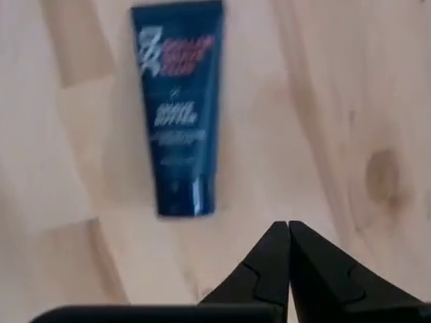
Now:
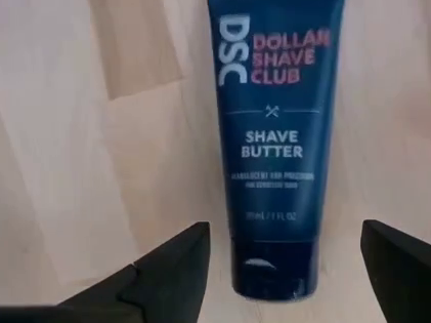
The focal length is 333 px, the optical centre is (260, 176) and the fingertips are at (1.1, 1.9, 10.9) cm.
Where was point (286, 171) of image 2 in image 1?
[185, 131]
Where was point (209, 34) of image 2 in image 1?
[133, 40]
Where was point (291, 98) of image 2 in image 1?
[188, 83]
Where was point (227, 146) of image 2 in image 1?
[147, 117]
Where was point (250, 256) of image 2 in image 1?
[165, 190]
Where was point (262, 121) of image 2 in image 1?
[169, 99]
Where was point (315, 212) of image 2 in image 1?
[207, 158]
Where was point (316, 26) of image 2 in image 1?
[206, 34]
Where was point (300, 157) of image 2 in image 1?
[196, 120]
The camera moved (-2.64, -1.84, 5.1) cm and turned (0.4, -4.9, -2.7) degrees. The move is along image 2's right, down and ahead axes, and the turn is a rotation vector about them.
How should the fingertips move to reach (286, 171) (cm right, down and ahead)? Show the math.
In image 1: (185, 131)
Lens distortion: small
Corrected for the turn = (185, 131) rotated by (-0.4, 4.9, 2.7) degrees = (217, 131)
Disparity in x = 217 - 286 = -69 px
Pixels from centre = 217 - 260 = -43 px
Depth = (focal length * move right - pixels from centre * move ahead) / disparity = (333 * (-2.64) - (-43) * 5.1) / (-69) = (-879.12 - (-219.3)) / (-69) = -659.82 / (-69) = 9.6 cm
Right of the camera = (x - centre x) * depth / focal length = (286 - 260) * 9.6 / 333 = 0.7 cm
Down from the camera = (y - centre y) * depth / focal length = (171 - 176) * 9.6 / 333 = -0.1 cm
From the fingertips = (right, down, depth) - fingertips = (0.7, -0.1, 9.6) - (1.1, 1.9, 10.9) = (-0.4, -2.0, -1.3) cm
Is that point where the fingertips would close? no
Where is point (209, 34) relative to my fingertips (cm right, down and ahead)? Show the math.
In image 1: (133, 40)
Lens distortion: small
Corrected for the turn = (133, 40) rotated by (-0.4, 4.9, 2.7) degrees = (171, 41)
Disparity in x = 171 - 209 = -38 px
Pixels from centre = 171 - 260 = -89 px
Depth = (focal length * move right - pixels from centre * move ahead) / disparity = (333 * (-2.64) - (-89) * 5.1) / (-38) = (-879.12 - (-453.9)) / (-38) = -425.22 / (-38) = 11.2 cm
Right of the camera = (x - centre x) * depth / focal length = (209 - 260) * 11.2 / 333 = -1.7 cm
Down from the camera = (y - centre y) * depth / focal length = (34 - 176) * 11.2 / 333 = -4.8 cm
From the fingertips = (right, down, depth) - fingertips = (-1.7, -4.8, 11.2) - (1.1, 1.9, 10.9) = (-2.8, -6.7, 0.3) cm
Is that point where the fingertips would close? no
